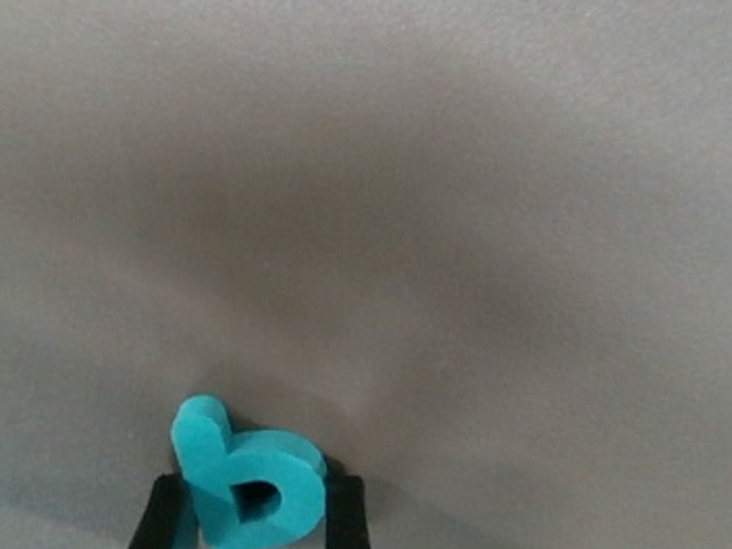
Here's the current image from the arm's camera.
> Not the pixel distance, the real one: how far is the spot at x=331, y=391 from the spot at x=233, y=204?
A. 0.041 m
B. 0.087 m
A.
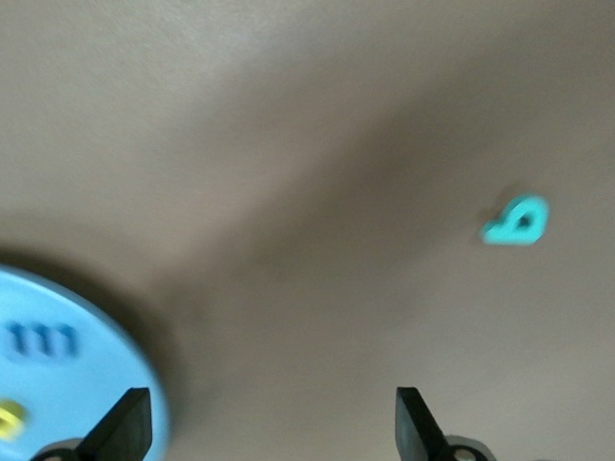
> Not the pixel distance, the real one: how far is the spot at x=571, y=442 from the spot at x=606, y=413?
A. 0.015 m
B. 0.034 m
B.
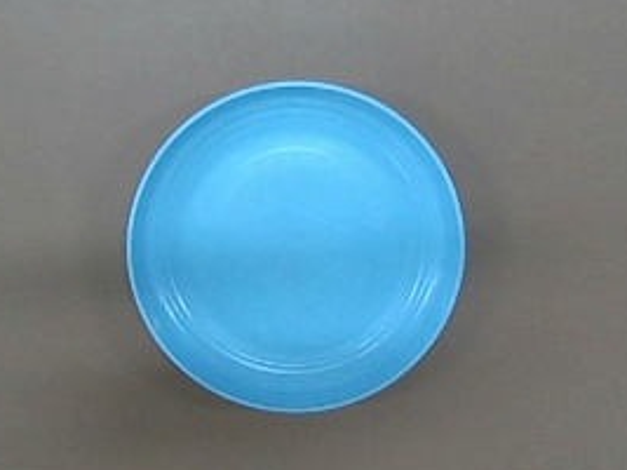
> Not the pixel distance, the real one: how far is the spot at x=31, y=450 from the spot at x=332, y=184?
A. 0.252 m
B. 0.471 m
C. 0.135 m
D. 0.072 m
A.
